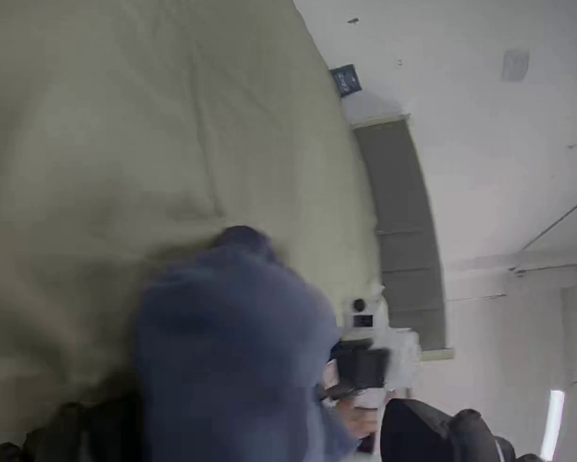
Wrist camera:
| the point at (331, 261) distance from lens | 0.405 meters |
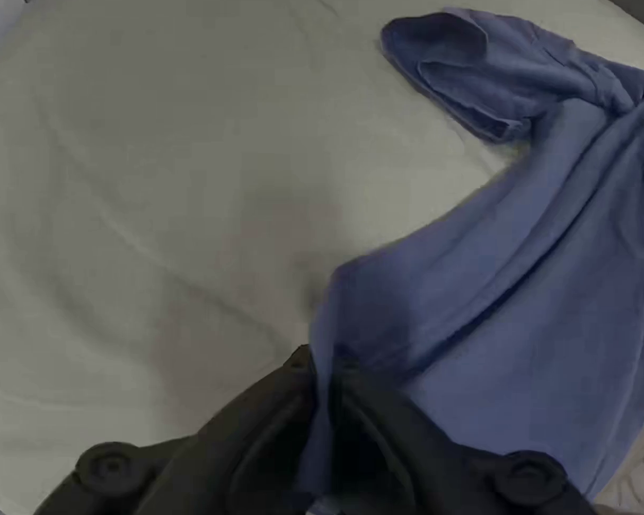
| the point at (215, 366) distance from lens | 0.119 meters |
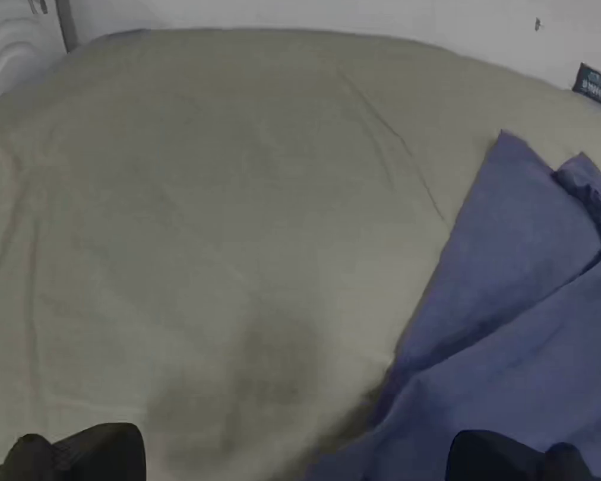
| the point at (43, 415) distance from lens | 0.146 meters |
